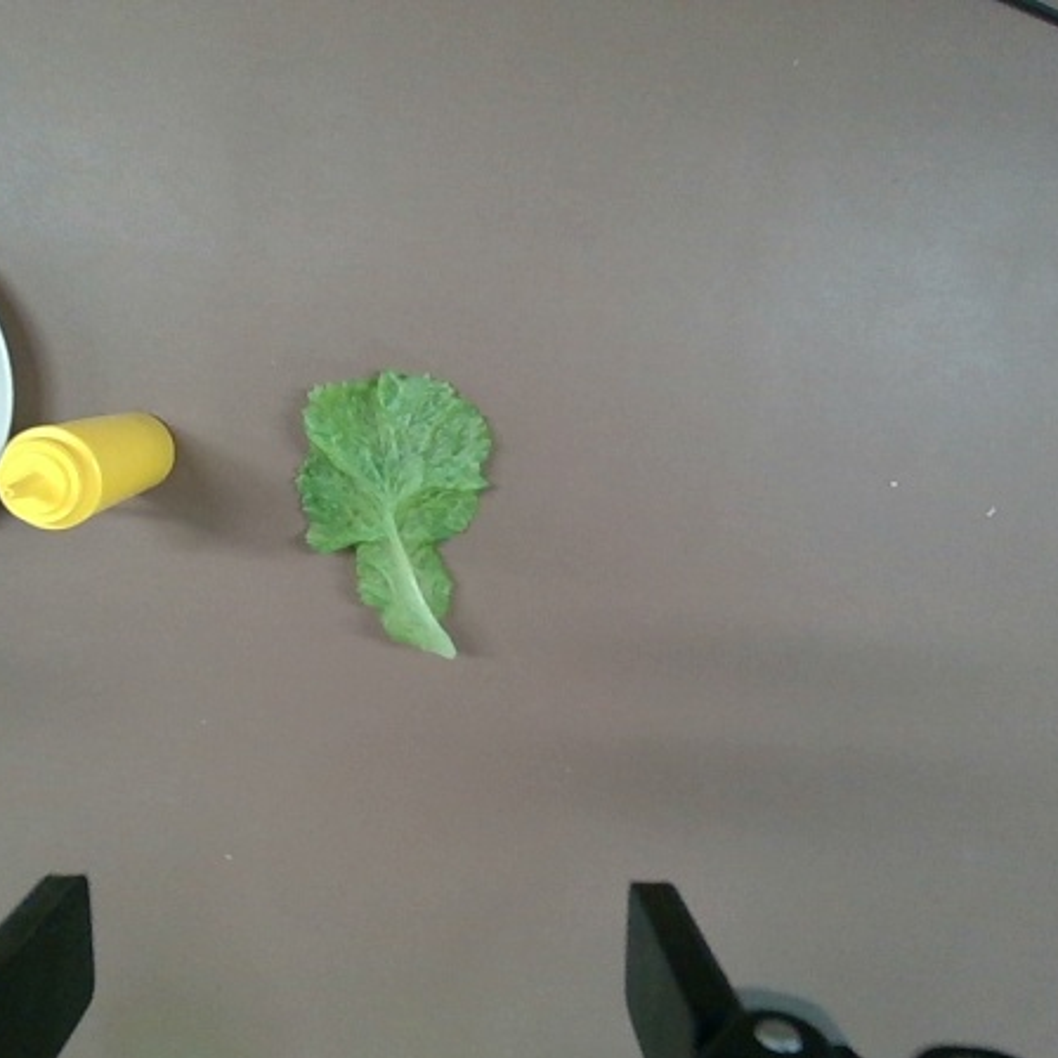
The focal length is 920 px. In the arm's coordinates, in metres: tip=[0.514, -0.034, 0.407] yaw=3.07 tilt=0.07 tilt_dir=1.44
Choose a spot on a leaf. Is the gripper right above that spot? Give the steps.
Leaf: at (400, 447)
Going straight down, the gripper lands at: (407, 552)
Offset right in the image ≈ -0.003 m
Offset up in the image ≈ 0.062 m
Image right, in the arm's axes = (cos(yaw), sin(yaw)) = (cos(3.07), sin(3.07)) = (-0.997, 0.072)
Image up, in the arm's axes = (-sin(yaw), cos(yaw)) = (-0.072, -0.997)
Move = offset right × image right + offset up × image up = -0.003 × (-0.997, 0.072) + 0.062 × (-0.072, -0.997) = (-0.001, -0.062) m
Target = tip + move = (0.514, -0.034) + (-0.001, -0.062) = (0.513, -0.096) m
Length of the move = √((-0.001)² + (-0.062)²) = 0.062 m
Lined up (within 0.02 m)? 0.062 ≥ 0.02, so no
